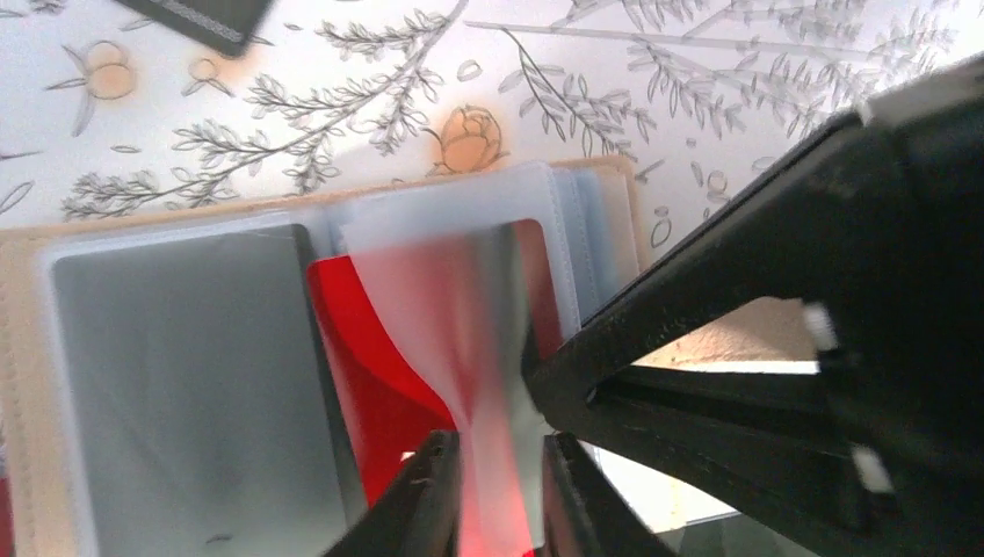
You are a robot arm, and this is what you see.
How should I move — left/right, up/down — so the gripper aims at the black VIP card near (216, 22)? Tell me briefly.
7.6 cm to the left and 7.7 cm up, then it's aligned.

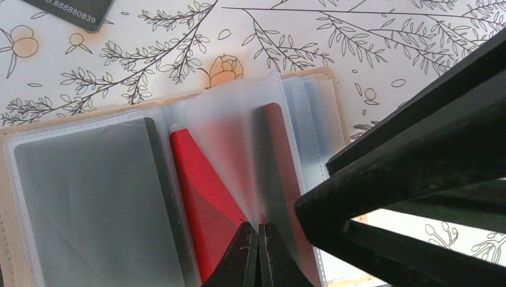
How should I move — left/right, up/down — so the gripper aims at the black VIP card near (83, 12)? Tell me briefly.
8.3 cm to the left and 7.6 cm up, then it's aligned.

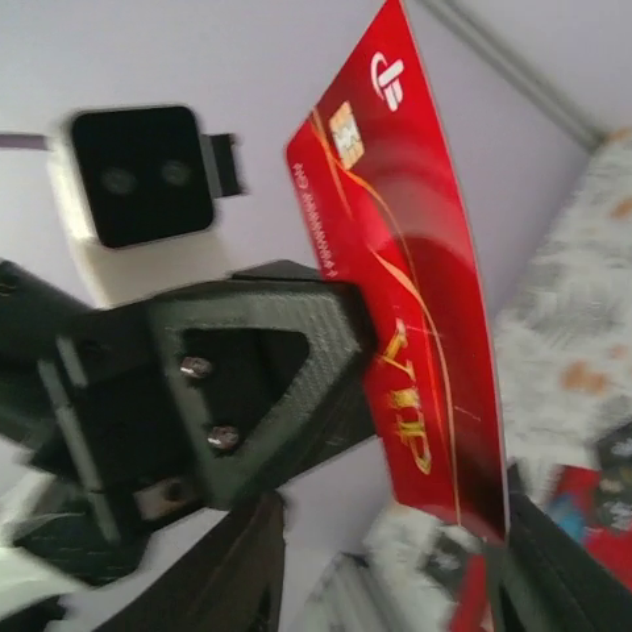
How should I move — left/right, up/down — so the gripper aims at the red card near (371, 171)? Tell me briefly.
0.4 cm to the left and 5.2 cm up, then it's aligned.

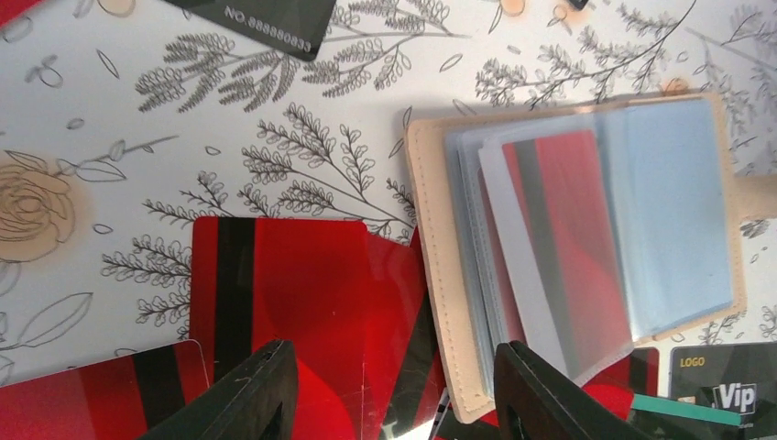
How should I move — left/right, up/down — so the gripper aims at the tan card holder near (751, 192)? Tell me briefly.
17.3 cm to the right and 0.2 cm up, then it's aligned.

